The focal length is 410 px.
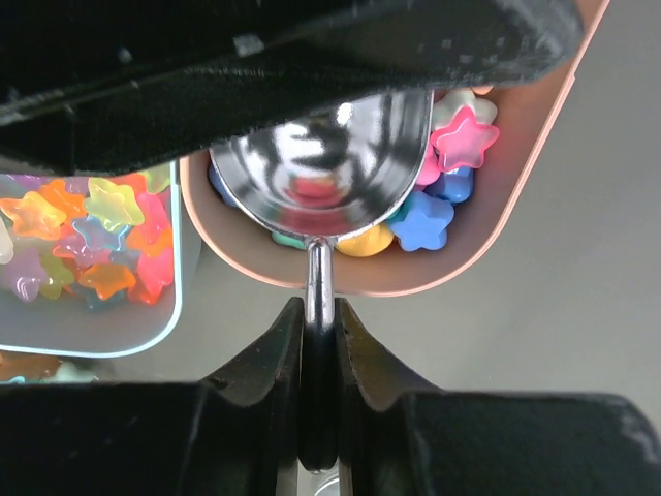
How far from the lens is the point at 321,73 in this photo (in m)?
0.061

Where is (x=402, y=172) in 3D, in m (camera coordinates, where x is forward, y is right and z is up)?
(0.123, 0.022, 0.024)

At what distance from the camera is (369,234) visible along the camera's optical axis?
150mm

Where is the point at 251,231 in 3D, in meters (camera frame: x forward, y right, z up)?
(0.154, -0.030, 0.007)

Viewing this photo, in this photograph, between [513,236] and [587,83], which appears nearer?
[587,83]

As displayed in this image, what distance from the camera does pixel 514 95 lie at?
0.125 m

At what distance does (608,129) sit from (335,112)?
11.7 cm

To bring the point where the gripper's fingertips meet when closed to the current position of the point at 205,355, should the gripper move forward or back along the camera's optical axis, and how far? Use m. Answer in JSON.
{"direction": "forward", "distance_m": 0.075}

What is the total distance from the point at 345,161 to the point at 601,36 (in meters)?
0.102

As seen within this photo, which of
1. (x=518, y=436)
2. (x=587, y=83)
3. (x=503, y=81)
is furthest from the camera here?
(x=587, y=83)

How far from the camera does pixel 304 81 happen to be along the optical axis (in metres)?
0.062

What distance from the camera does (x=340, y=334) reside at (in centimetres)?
11.1

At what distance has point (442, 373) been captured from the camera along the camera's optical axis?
0.243m

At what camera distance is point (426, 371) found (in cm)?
24.1

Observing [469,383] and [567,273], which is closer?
[567,273]

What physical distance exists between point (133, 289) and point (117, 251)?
2.0cm

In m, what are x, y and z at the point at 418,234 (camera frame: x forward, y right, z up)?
(0.144, 0.031, 0.006)

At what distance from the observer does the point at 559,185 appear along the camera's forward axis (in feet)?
0.564

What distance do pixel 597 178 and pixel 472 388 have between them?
0.477ft

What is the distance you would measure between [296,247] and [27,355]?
0.543 feet

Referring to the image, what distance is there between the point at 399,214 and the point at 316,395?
70mm

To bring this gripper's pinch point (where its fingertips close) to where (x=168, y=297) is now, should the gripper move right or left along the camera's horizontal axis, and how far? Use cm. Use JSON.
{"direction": "left", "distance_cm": 6.2}

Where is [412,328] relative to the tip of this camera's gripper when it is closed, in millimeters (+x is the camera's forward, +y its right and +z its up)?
(70, 48, -21)

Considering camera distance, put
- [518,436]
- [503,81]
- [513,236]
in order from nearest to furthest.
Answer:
[518,436] < [503,81] < [513,236]

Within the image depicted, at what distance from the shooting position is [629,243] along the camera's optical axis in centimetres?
19.2

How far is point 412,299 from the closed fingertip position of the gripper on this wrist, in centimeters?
7.3

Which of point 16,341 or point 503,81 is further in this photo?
point 16,341
